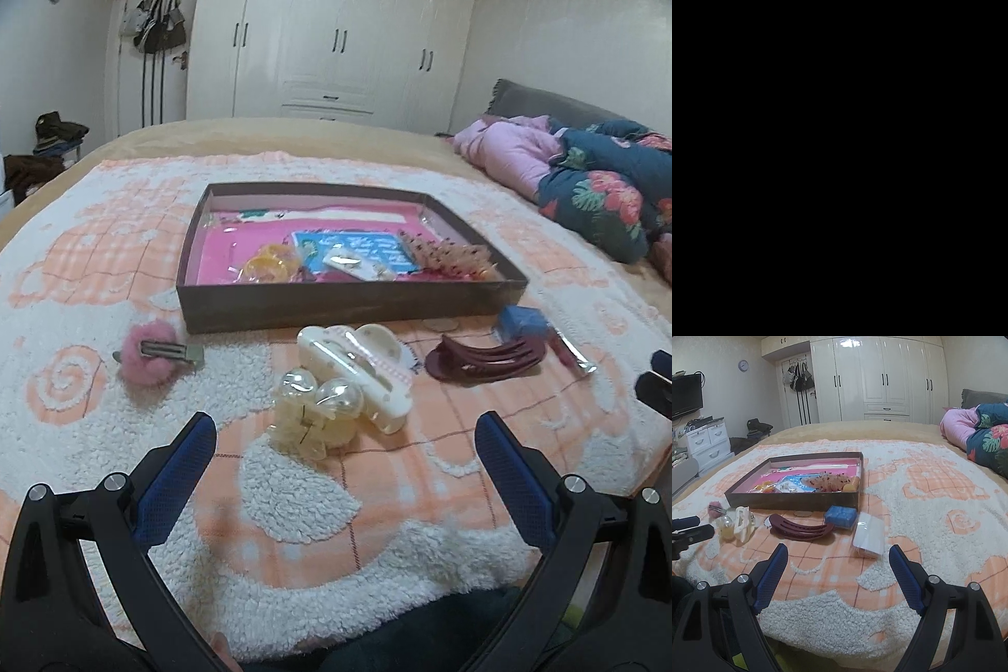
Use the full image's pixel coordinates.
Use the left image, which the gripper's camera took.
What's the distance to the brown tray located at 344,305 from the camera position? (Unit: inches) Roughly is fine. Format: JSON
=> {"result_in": 9}
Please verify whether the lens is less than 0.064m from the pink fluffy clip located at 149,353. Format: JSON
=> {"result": false}
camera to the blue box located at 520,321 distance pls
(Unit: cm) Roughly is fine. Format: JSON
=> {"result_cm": 24}
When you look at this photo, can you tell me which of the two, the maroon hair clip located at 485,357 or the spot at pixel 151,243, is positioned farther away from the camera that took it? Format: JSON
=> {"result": "spot at pixel 151,243"}
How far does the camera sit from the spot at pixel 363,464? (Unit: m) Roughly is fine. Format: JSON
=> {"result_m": 0.15}
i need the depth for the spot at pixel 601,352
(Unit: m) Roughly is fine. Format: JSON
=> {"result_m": 0.26}
